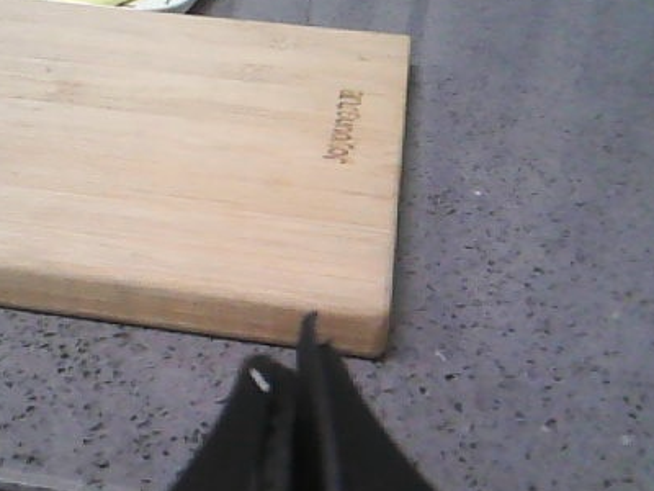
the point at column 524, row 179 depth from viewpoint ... 13.0 in.
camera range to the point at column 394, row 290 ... 10.1 in.
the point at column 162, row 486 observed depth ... 7.3 in.
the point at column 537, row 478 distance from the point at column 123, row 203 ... 5.7 in.
